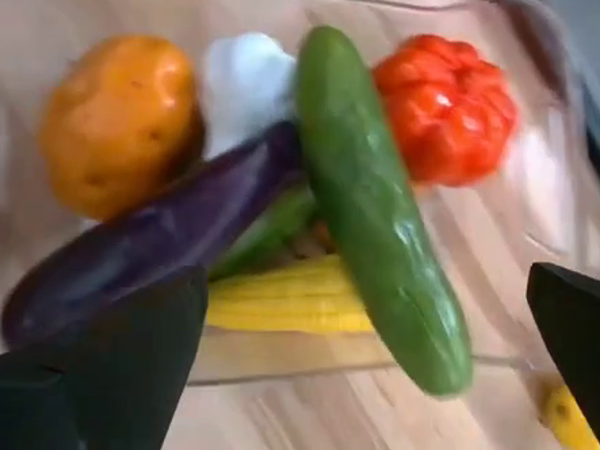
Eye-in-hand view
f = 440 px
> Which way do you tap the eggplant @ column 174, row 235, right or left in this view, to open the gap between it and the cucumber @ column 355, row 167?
left
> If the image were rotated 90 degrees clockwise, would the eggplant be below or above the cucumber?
above
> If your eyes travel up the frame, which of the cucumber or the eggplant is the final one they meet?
the cucumber
